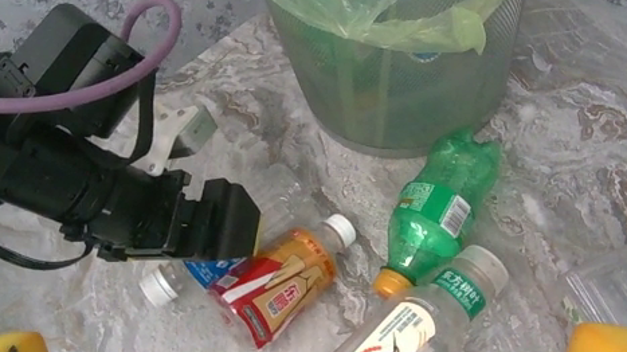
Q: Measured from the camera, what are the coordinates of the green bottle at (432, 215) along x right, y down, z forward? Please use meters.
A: [0.101, 0.047, 0.407]
